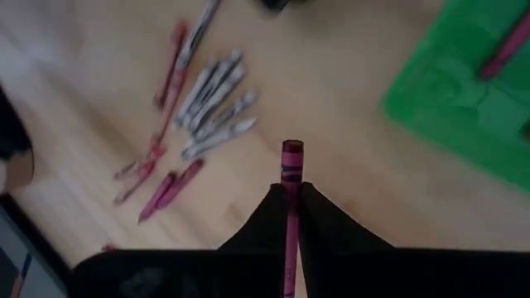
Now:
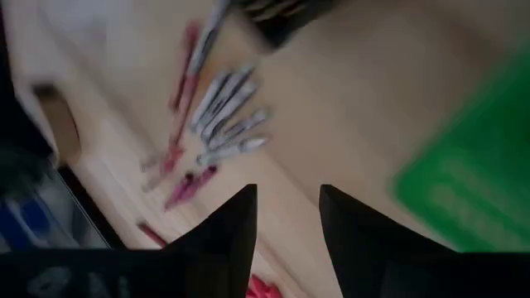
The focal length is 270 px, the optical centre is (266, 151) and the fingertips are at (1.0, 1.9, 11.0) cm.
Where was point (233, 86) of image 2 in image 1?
[224, 72]
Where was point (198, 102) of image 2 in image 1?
[185, 95]
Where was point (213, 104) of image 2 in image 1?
[202, 93]
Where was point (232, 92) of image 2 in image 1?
[222, 78]
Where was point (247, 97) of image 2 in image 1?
[237, 82]
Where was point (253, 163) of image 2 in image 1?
[242, 148]
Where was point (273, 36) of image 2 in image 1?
[275, 4]
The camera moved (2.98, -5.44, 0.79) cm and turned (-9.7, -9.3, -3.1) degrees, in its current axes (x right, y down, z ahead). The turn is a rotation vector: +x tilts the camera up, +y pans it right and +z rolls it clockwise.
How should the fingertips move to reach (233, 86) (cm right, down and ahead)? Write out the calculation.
In image 1: (224, 72)
Lens distortion: small
Without the rotation = (224, 72) rotated by (9.7, 9.3, 3.1) degrees = (273, 19)
Shift in y = 19 - 86 = -67 px
Pixels from centre = 19 - 151 = -132 px
Depth = (focal length * move down - pixels from centre * move ahead) / shift = (270 * (-5.44) - (-132) * 0.79) / (-67) = (-1468.8 - (-104.28)) / (-67) = -1364.52 / (-67) = 20.4 cm
Right of the camera = (x - centre x) * depth / focal length = (233 - 266) * 20.4 / 270 = -2.5 cm
Down from the camera = (y - centre y) * depth / focal length = (86 - 151) * 20.4 / 270 = -4.9 cm
Offset = (right, down, depth) - fingertips = (-2.5, -4.9, 20.4) - (1.0, 1.9, 11.0) = (-3.5, -6.8, 9.4) cm
Is that point where the fingertips would close? no
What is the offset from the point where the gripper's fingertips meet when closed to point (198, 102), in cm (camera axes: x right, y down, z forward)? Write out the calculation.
In image 1: (185, 95)
Lens distortion: small
Without the rotation = (185, 95) rotated by (9.7, 9.3, 3.1) degrees = (233, 45)
Shift in y = 45 - 102 = -57 px
Pixels from centre = 45 - 151 = -106 px
Depth = (focal length * move down - pixels from centre * move ahead) / shift = (270 * (-5.44) - (-106) * 0.79) / (-57) = (-1468.8 - (-83.74)) / (-57) = -1385.06 / (-57) = 24.3 cm
Right of the camera = (x - centre x) * depth / focal length = (198 - 266) * 24.3 / 270 = -6.1 cm
Down from the camera = (y - centre y) * depth / focal length = (102 - 151) * 24.3 / 270 = -4.4 cm
Offset = (right, down, depth) - fingertips = (-6.1, -4.4, 24.3) - (1.0, 1.9, 11.0) = (-7.1, -6.3, 13.3) cm
Is that point where the fingertips would close? no
